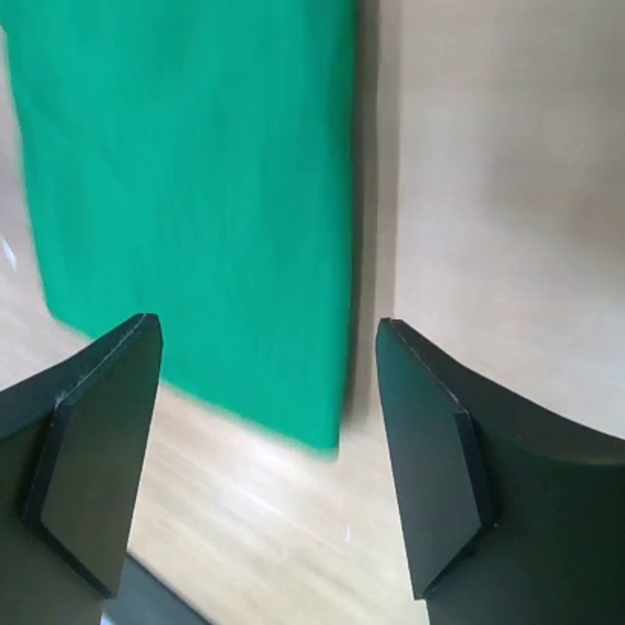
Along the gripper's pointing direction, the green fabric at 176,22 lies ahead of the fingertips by 12.7 cm.
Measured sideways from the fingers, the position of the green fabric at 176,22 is 3.5 cm left.
